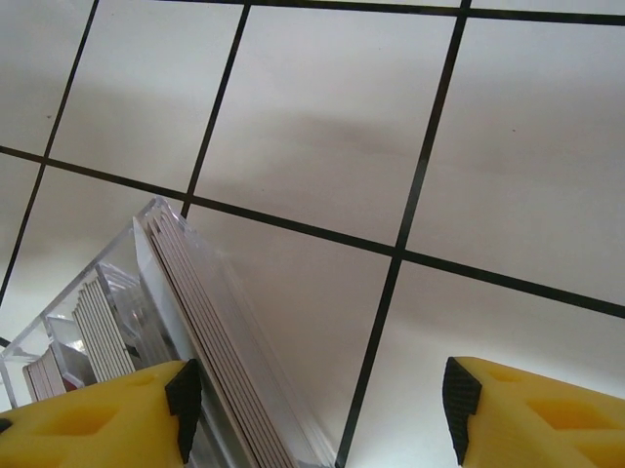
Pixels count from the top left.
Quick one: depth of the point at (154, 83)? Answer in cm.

19.6

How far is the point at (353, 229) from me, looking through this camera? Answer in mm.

155

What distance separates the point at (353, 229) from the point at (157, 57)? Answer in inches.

5.5

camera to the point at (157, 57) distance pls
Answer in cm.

19.8

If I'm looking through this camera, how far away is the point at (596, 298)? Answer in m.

0.127

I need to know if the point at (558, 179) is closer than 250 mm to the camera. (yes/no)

yes

